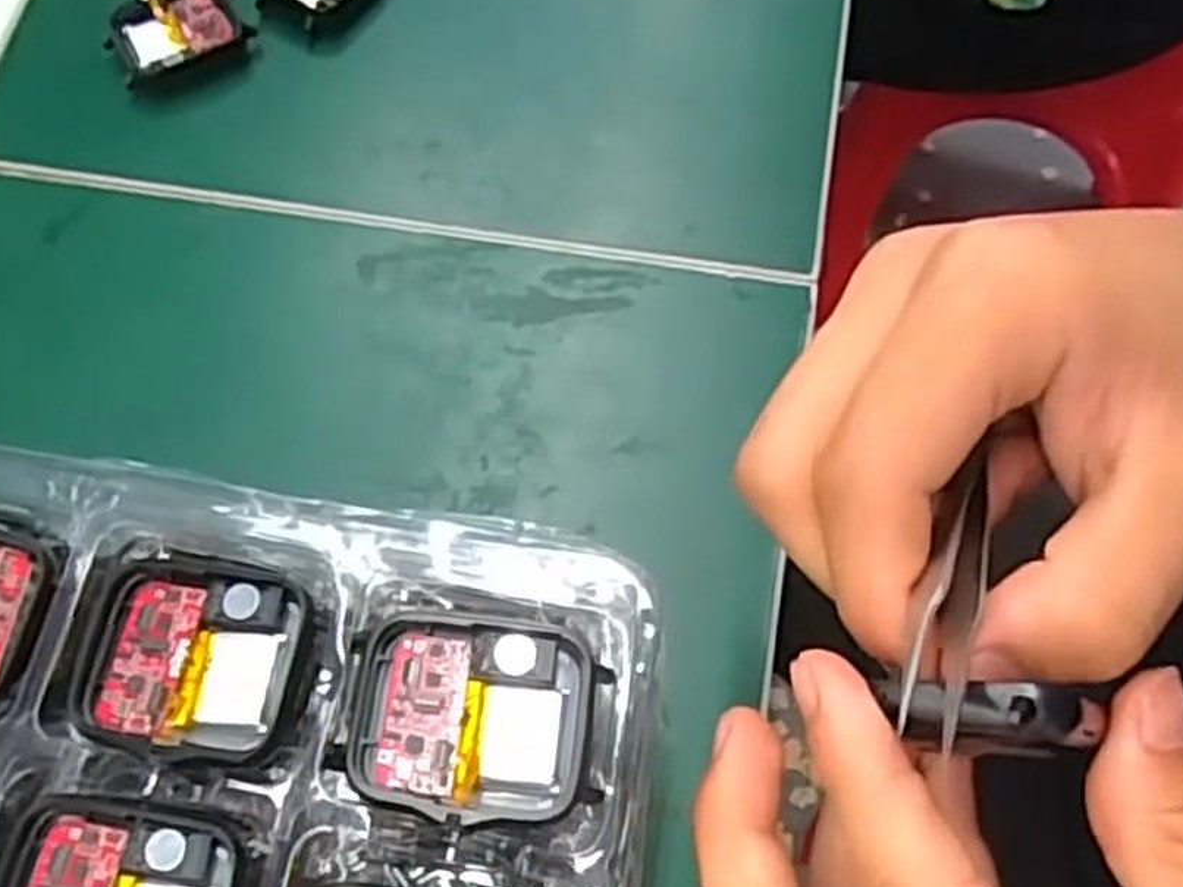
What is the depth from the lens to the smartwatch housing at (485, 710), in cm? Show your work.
Edges: (354, 723), (589, 721)
Physical span parallel to the image plane ≈ 4.4 cm
Span in the image = √((589 - 354)² + (723 - 721)²) = 235 px
Focal length ≈ 1060 px
Distance from the camera = focal length × physical span / span in the image = 1060 × 4.4 / 235 = 19.8 cm
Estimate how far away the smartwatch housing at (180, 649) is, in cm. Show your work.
Edges: (97, 643), (292, 685)
Physical span parallel to the image plane ≈ 3.8 cm
Span in the image = √((292 - 97)² + (685 - 643)²) = 199 px
Distance from the camera = focal length × physical span / span in the image = 1060 × 3.8 / 199 = 20.2 cm
